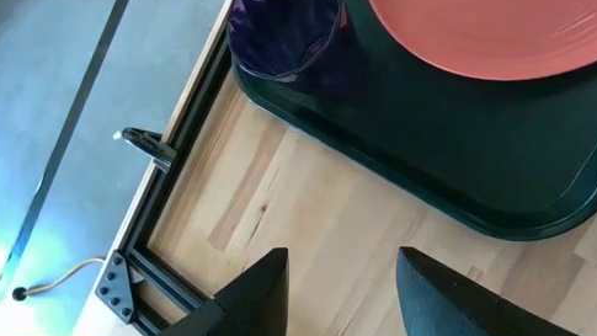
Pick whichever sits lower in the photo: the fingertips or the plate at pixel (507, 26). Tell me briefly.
In the photo, the fingertips appear lower than the plate at pixel (507, 26).
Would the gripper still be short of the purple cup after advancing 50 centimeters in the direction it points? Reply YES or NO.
NO
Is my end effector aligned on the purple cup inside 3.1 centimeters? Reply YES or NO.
NO
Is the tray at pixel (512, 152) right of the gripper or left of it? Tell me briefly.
For the tray, it's right.
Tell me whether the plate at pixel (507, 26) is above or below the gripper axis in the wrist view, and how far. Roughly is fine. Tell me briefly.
Offset is 8 centimeters up.
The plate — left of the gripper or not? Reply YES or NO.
NO
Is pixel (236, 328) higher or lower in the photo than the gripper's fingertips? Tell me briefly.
Pixel (236, 328) is lower in the photo.
